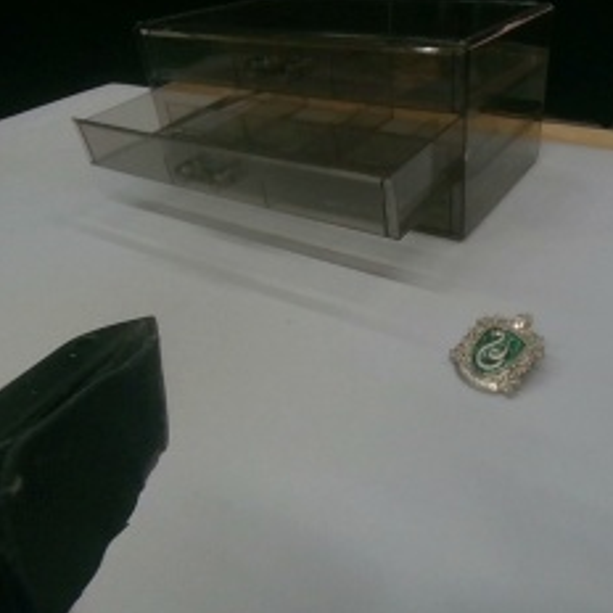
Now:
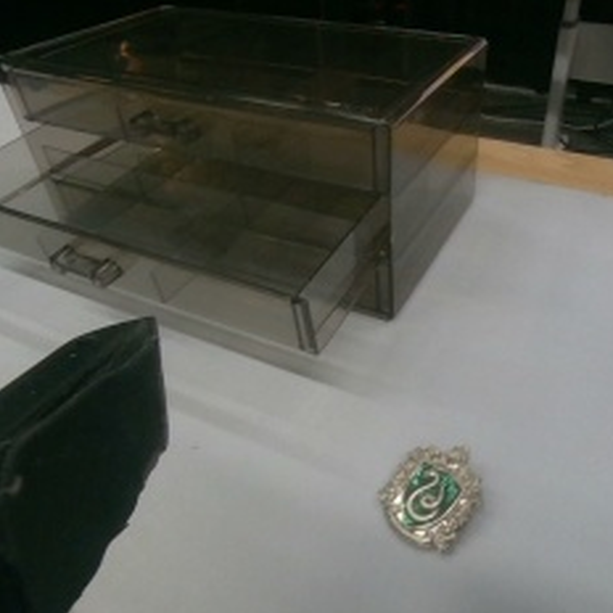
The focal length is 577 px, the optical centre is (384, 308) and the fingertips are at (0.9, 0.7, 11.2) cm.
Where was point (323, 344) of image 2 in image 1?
[404, 232]
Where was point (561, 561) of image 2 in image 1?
out of view
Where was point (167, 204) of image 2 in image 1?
[270, 146]
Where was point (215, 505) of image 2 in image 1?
[305, 360]
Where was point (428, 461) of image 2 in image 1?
[495, 325]
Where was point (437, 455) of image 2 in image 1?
[503, 320]
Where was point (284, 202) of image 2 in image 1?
[372, 134]
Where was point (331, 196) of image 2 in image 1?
[414, 124]
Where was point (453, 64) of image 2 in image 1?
[524, 17]
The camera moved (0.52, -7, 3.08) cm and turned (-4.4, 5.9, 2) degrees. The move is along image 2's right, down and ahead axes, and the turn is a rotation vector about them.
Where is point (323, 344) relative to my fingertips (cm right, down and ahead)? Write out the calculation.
In image 1: (404, 232)
Lens distortion: small
With the camera's turn undone = (404, 232) rotated by (4.4, -5.9, -2) degrees = (341, 187)
Parallax in y = 187 - 344 = -157 px
Pixels from centre = 187 - 308 = -121 px
Depth = (focal length * move down - pixels from centre * move ahead) / parallax = (577 * (-7) - (-121) * 3.08) / (-157) = (-4039 - (-372.68)) / (-157) = -3666.32 / (-157) = 23.4 cm
Right of the camera = (x - centre x) * depth / focal length = (323 - 384) * 23.4 / 577 = -2.5 cm
Down from the camera = (y - centre y) * depth / focal length = (344 - 308) * 23.4 / 577 = 1.5 cm
From the fingertips = (right, down, depth) - fingertips = (-2.5, 1.5, 23.4) - (0.9, 0.7, 11.2) = (-3.4, 0.8, 12.2) cm
Would the fingertips close on that exact spot? no
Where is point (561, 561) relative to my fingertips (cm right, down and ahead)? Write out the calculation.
In image 1: out of view, so can't triangulate
Depth by eye ~ 19.9 cm
Right of the camera = (x - centre x) * depth / focal length = (561 - 384) * 19.9 / 577 = 6.1 cm
Down from the camera = (y - centre y) * depth / focal length = (561 - 308) * 19.9 / 577 = 8.7 cm
From the fingertips = (right, down, depth) - fingertips = (6.1, 8.7, 19.9) - (0.9, 0.7, 11.2) = (5.2, 8.0, 8.7) cm
Would the fingertips close on that exact spot? no
